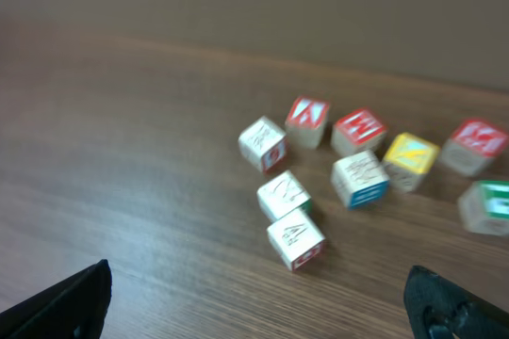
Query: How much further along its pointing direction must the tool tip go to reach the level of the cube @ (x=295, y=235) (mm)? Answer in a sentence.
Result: Only counting the approach direction, the cube @ (x=295, y=235) is forward of the fingertip plane by 106 mm.
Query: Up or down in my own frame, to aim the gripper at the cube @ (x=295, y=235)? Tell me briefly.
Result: It's down in the gripper's frame.
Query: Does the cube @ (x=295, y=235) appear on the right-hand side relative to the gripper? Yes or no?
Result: yes
